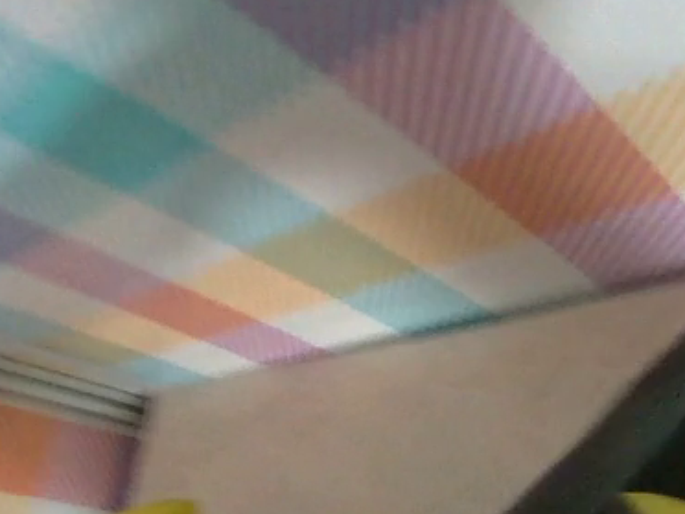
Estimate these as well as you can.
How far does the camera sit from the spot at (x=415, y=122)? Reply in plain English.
It's 13.8 inches away.
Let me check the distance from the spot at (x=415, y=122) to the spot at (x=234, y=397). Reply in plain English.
It comes to 17.7 inches.
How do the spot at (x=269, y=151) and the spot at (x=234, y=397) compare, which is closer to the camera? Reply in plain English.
The spot at (x=269, y=151), it seems.
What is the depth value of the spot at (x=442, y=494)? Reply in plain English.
Roughly 19.7 inches from the viewpoint.
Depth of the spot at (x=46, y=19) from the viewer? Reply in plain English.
12.5 inches or so.
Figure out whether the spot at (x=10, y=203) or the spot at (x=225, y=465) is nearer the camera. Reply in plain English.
The spot at (x=10, y=203) is closer.
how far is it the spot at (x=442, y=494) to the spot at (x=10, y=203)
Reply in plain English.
They're about 13.6 inches apart.
